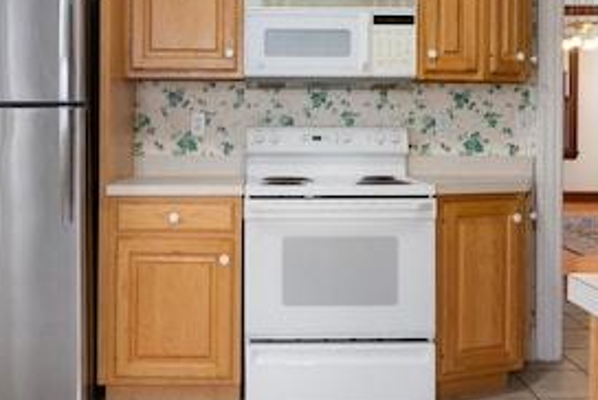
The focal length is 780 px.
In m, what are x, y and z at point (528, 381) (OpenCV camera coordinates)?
(0.98, 0.77, 3.46)

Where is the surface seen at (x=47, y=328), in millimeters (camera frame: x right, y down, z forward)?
(-911, 460, 2821)

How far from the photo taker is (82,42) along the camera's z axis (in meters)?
2.76

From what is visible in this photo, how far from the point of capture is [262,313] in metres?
3.01

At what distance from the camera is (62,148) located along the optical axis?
2.74 m

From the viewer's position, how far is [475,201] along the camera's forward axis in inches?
124

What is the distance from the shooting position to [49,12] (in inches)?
106

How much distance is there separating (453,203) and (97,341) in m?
1.49

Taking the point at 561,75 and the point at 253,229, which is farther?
the point at 561,75

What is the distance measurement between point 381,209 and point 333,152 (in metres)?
0.62

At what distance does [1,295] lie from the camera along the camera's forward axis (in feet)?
9.14

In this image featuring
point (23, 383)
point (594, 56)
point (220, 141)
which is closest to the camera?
point (23, 383)

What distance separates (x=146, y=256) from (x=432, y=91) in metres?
1.51

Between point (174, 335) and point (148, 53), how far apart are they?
3.79 feet

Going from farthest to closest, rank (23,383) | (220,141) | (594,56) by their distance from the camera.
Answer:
(594,56), (220,141), (23,383)

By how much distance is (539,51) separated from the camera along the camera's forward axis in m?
3.57

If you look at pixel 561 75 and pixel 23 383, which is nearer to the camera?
pixel 23 383

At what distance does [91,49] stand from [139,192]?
0.58 metres

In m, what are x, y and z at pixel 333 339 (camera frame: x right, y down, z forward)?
(0.13, 0.53, 3.04)

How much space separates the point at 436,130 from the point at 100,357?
1.78 m

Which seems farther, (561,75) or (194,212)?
(561,75)

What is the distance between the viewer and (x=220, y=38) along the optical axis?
127 inches

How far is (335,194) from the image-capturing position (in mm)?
2982
